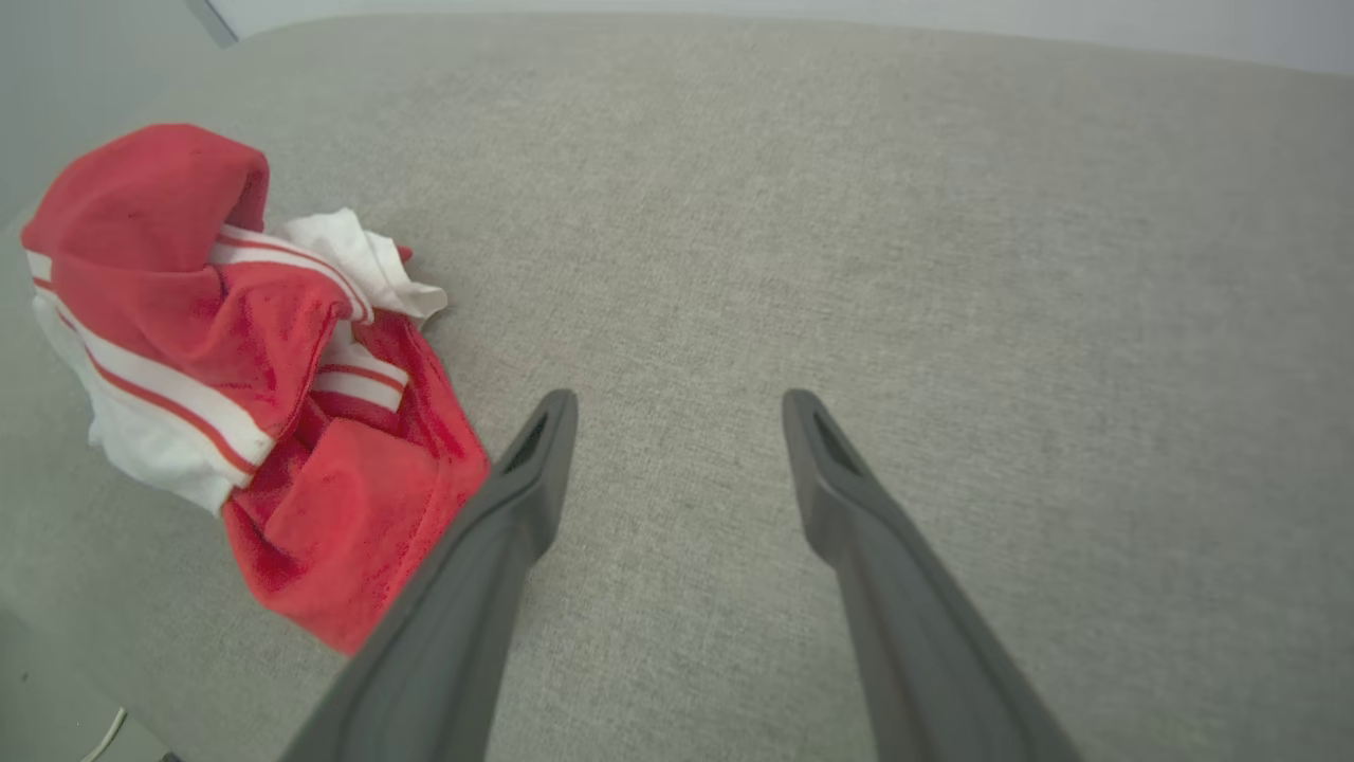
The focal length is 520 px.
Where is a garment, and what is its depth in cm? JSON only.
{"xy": [233, 331], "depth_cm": 16.1}
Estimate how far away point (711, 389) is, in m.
0.19
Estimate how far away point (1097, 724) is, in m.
0.14
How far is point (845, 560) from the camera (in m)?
0.08
